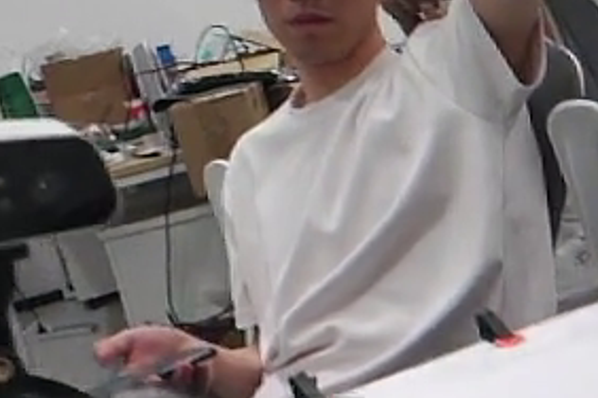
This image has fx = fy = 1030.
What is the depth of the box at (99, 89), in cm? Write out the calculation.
Actual size ≈ 26.6 cm
Edge pixels: (49, 100), (130, 84)
Apparent size = √((130 - 49)² + (100 - 84)²) = 83 px
Distance = focal length · actual size / apparent size = 1030 · 26.6 / 83 = 330.1 cm
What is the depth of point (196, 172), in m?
2.058
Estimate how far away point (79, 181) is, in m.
0.227
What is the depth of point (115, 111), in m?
3.501
